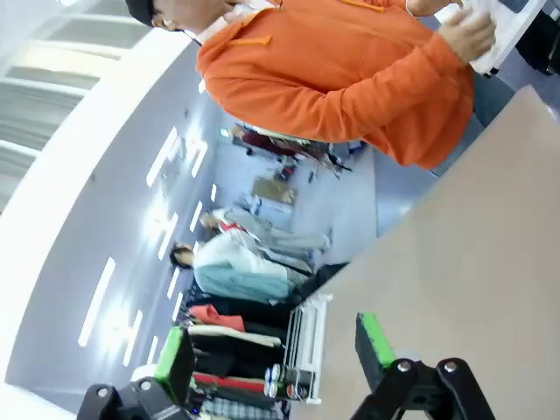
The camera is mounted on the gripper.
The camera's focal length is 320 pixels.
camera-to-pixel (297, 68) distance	50.8 cm.
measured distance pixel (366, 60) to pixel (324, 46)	7.7 cm.
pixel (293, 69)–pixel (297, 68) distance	0.8 cm.
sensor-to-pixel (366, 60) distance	48.8 cm.
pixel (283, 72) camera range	51.4 cm.
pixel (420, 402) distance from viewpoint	8.4 cm.
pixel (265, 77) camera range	52.3 cm.
